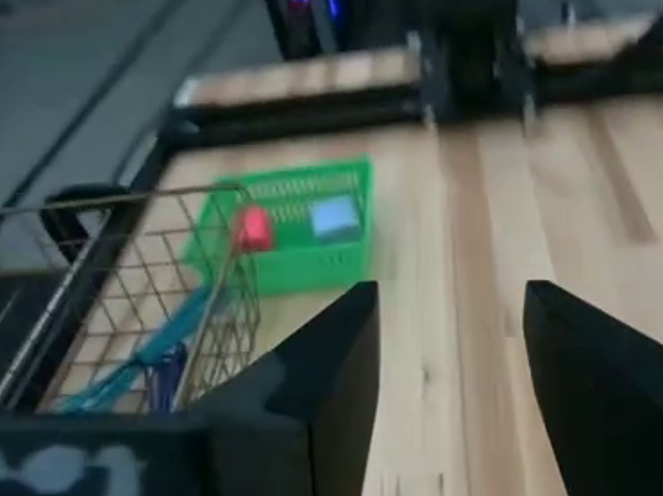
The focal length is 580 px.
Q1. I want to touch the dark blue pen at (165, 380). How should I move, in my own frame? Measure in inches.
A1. 7.2 inches to the left / 7.9 inches down / 9.7 inches forward

